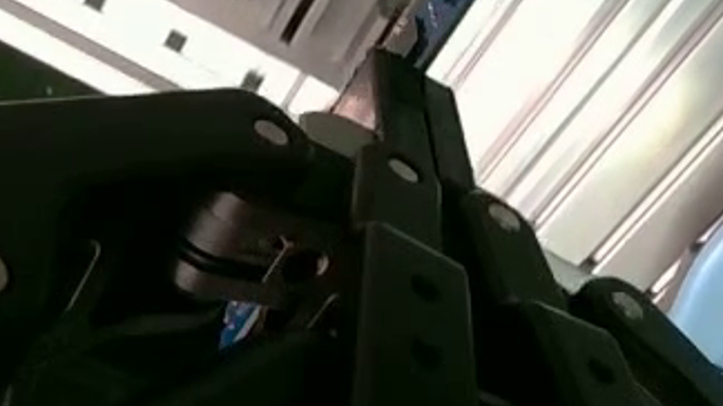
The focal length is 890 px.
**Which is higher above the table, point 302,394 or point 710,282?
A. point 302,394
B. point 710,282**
A

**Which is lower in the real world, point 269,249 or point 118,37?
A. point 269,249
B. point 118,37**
B

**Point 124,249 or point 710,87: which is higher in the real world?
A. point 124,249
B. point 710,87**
A

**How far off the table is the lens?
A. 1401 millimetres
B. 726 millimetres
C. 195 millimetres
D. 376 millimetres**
D

